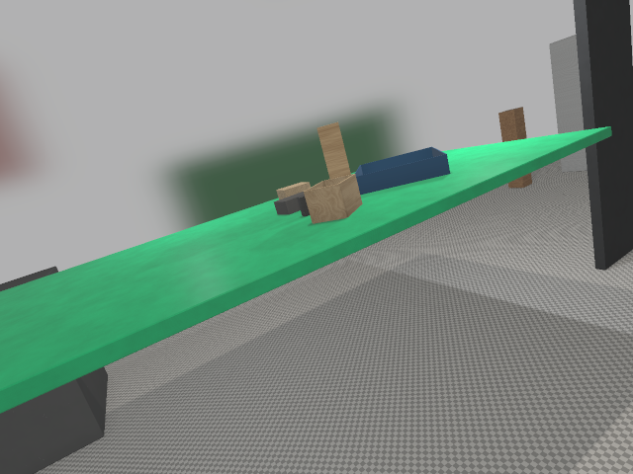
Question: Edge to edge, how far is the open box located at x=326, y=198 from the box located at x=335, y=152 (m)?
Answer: 0.14 m

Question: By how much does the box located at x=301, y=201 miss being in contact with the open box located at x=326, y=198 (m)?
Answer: 0.05 m

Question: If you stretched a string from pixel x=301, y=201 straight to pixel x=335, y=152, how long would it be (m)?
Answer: 0.22 m

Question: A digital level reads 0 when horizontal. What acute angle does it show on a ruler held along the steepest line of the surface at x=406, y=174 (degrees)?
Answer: 90°

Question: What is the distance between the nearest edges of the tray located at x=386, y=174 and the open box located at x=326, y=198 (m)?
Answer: 0.13 m

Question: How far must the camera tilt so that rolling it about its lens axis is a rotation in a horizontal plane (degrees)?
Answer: 76°

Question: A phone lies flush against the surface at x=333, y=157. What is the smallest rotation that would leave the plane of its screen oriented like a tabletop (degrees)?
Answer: 90°

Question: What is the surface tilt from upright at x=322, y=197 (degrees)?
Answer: 0°

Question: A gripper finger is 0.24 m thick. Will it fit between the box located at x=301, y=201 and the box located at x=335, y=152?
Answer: no

